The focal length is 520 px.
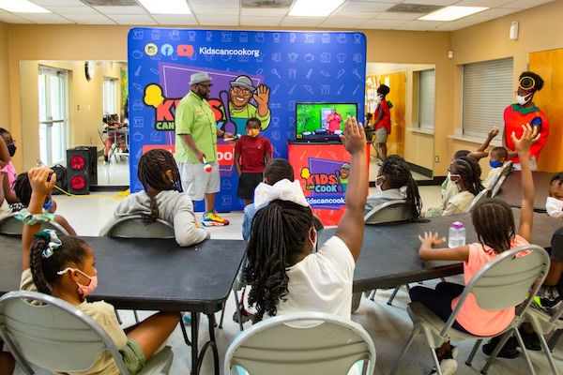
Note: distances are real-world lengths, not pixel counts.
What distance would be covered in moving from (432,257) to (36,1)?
21.0ft

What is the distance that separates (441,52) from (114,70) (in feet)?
24.3

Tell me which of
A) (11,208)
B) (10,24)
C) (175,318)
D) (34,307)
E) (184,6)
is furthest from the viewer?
(10,24)

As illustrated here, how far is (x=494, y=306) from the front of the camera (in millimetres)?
2234

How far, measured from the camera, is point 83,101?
10453 millimetres

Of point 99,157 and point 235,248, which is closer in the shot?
point 235,248

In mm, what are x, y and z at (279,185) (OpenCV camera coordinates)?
(-8, -8, 1746)

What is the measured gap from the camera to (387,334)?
3203mm

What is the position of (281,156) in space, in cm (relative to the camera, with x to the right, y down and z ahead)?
(-1, -39, 641)

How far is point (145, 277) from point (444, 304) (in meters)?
1.35

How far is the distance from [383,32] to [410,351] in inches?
271

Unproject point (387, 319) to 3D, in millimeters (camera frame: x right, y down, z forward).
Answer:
(696, 869, 3432)

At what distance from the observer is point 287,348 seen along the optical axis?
152 centimetres

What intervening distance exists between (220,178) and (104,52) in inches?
140

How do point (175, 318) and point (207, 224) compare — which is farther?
point (207, 224)

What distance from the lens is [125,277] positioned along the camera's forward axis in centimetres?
207

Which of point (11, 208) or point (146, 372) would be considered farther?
point (11, 208)

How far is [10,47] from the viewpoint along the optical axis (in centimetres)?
834

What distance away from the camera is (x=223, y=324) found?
10.9ft

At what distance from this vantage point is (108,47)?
8.46 m

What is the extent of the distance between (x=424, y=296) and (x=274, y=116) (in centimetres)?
413

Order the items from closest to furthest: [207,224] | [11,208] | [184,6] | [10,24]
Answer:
[11,208], [207,224], [184,6], [10,24]

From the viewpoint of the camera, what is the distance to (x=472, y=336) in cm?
230
